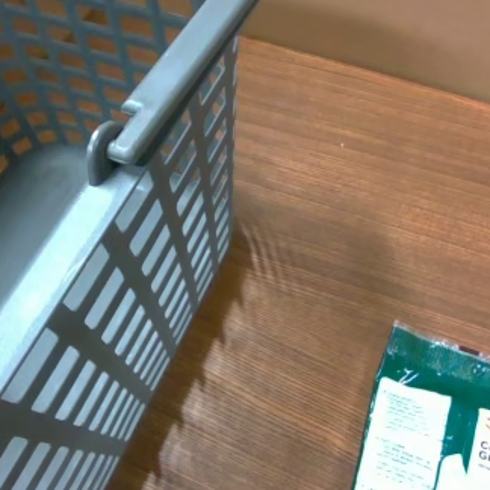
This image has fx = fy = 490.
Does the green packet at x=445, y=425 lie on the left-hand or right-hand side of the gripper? right
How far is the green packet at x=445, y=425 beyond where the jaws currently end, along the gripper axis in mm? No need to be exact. around 186 mm
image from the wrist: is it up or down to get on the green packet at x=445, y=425 down
